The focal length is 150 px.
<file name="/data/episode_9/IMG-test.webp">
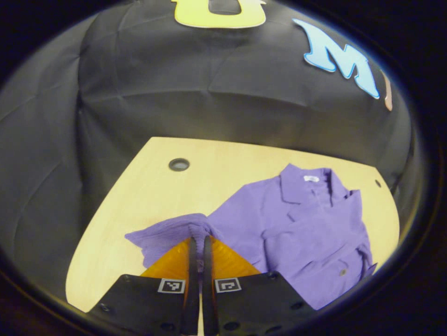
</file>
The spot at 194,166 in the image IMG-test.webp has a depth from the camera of 41.7 cm.
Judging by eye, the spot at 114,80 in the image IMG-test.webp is 37.1 cm from the camera.
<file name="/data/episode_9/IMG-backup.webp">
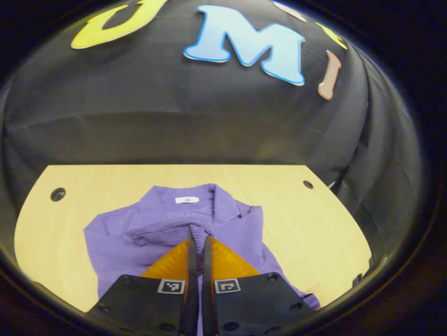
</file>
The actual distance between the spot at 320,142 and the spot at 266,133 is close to 36.4 cm.
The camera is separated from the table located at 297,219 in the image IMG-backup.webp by 37.8 cm.
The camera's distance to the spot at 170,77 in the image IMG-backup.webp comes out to 31.8 cm.
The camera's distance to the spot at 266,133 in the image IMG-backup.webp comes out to 51.7 cm.
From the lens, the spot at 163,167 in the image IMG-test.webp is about 39.8 cm away.
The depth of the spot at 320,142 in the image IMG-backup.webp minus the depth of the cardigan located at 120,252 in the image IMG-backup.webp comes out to 46.0 cm.
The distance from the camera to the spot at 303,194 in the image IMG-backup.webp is 49.5 cm.
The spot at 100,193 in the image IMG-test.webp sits 69.4 cm from the camera.
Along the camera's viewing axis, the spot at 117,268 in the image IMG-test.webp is 14.8 cm out.
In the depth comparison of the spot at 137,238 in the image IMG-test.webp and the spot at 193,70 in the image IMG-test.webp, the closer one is the spot at 137,238 in the image IMG-test.webp.
